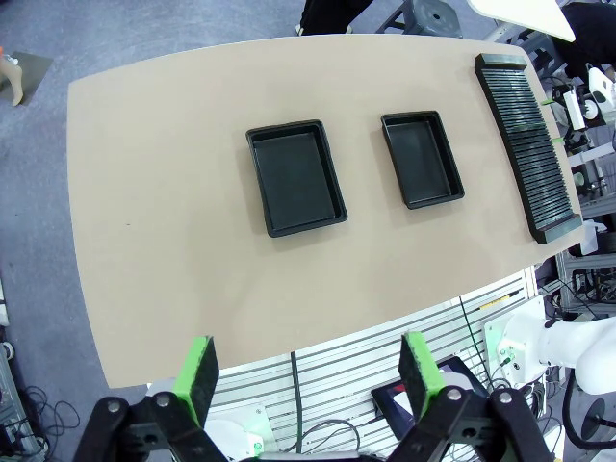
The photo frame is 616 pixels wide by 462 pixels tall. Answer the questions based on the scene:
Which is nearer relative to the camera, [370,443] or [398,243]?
[398,243]

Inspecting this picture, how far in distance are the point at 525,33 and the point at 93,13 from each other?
274.8 cm

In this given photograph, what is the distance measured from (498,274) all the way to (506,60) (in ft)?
1.779

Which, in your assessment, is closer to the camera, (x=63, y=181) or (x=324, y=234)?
(x=324, y=234)

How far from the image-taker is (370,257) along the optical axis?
622mm

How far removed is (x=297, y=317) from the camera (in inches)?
23.00

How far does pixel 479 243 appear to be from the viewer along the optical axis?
67.5 centimetres

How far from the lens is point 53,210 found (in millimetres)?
1265

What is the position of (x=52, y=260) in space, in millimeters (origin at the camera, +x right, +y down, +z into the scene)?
(-1144, 112, 1248)

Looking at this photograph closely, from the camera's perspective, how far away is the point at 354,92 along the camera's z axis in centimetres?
65.1

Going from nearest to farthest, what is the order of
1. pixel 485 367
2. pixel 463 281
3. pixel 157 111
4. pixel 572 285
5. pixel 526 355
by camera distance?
pixel 157 111 < pixel 463 281 < pixel 526 355 < pixel 485 367 < pixel 572 285

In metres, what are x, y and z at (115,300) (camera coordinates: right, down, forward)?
(-0.329, 0.112, 0.523)

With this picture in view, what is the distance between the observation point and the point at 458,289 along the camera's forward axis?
65.4 centimetres

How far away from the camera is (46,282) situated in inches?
48.54

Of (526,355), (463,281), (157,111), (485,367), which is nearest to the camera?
(157,111)

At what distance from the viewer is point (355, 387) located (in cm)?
73.2

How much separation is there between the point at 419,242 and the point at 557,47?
2.040m

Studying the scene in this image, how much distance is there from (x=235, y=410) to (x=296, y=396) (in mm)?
139

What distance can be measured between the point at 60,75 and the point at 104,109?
128.3cm

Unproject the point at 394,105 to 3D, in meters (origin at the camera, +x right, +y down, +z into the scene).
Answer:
(0.177, -0.268, 0.666)

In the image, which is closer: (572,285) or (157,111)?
(157,111)

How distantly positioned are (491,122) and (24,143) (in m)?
1.908

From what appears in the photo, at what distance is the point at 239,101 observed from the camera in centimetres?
60.1
